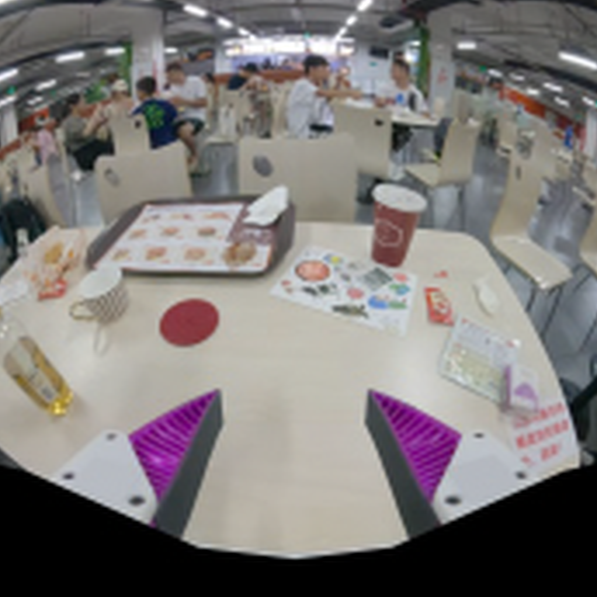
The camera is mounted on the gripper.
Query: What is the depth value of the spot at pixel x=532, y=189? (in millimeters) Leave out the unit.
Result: 1054
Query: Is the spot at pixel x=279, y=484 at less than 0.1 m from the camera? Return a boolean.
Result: false
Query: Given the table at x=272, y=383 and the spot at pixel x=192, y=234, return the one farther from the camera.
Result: spot at pixel x=192, y=234
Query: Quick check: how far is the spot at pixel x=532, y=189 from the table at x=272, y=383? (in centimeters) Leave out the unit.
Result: 149.3
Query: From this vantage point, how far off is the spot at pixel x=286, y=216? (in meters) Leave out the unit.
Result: 0.583
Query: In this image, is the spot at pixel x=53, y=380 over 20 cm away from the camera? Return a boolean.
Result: true
